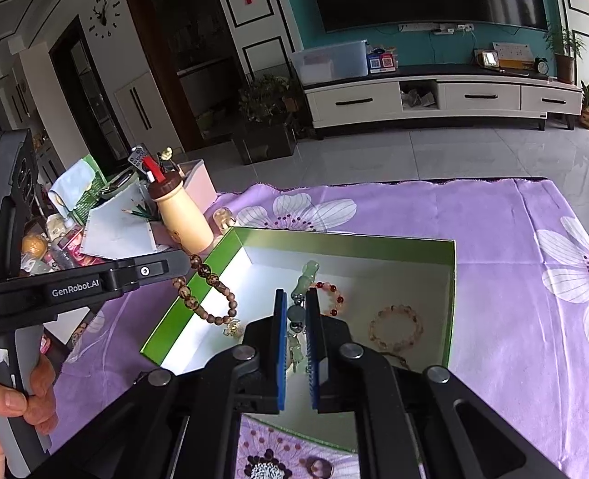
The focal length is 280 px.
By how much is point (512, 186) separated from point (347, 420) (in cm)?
44.6

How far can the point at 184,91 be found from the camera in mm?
2566

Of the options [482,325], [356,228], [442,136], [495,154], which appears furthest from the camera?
[442,136]

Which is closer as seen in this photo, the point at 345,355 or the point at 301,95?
the point at 345,355

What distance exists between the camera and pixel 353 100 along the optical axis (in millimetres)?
1567

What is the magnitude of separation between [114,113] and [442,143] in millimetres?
3180

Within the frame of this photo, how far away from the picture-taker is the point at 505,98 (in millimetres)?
1214

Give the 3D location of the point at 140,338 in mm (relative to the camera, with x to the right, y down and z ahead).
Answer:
(-228, 149, 353)

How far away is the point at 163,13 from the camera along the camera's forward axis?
7.636ft

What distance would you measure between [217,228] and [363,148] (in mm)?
1316

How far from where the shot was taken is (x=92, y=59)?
197.6 centimetres

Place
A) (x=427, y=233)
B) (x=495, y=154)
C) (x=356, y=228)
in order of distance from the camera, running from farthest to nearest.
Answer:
(x=495, y=154) → (x=356, y=228) → (x=427, y=233)

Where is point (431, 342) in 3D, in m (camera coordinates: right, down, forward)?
(0.137, 0.105, 0.243)

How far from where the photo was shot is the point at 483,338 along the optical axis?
226 mm

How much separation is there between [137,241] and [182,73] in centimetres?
285.0

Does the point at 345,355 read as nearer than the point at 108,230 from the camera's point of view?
Yes

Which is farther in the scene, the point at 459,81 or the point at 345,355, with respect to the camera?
the point at 459,81

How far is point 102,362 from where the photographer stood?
328 millimetres

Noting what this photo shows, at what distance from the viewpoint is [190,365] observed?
11.82 inches

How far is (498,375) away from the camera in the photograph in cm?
19.1

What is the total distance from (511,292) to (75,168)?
0.871m

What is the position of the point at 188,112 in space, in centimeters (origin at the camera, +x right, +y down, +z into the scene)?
(-109.4, -128.5, 250.9)

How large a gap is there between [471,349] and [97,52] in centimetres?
352.2
